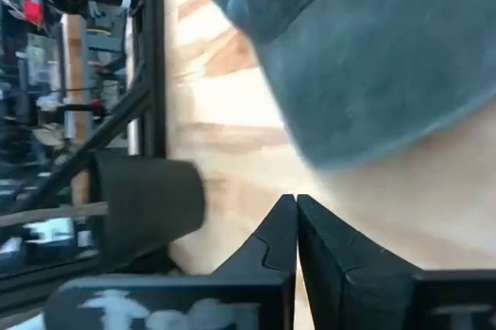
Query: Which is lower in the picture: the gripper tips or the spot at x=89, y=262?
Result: In the picture, the spot at x=89, y=262 appears lower than the gripper tips.
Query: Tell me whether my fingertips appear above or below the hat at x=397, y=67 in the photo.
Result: The fingertips appear below the hat at x=397, y=67 in the photo.
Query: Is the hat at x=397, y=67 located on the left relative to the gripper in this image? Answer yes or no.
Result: no
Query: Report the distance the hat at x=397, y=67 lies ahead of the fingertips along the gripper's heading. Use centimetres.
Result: 2.9 cm or so.
